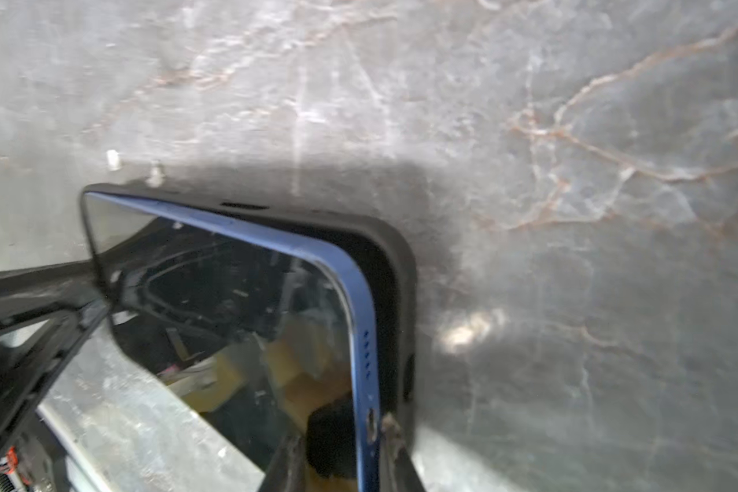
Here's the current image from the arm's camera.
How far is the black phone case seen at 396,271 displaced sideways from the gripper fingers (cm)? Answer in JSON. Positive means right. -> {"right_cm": 1.5}
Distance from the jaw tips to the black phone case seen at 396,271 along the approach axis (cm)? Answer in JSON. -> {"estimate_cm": 1.8}
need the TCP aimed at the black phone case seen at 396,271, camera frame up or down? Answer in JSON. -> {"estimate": "up"}
